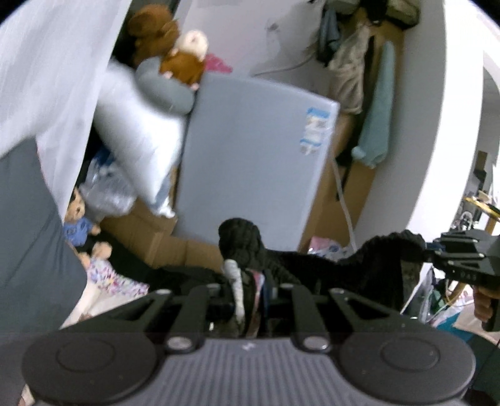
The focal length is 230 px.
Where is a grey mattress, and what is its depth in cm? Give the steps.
Location: (256, 156)
Endpoints: (183, 149), (320, 179)
Apparent size = √((320 − 183)² + (179 − 149)²) = 140 px
Real size ≈ 44.6 cm
Depth = focal length × real size ÷ apparent size = 230 × 44.6 ÷ 140 = 73.3 cm
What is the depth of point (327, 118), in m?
0.624
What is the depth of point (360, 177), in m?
0.894
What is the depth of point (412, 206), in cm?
61.9
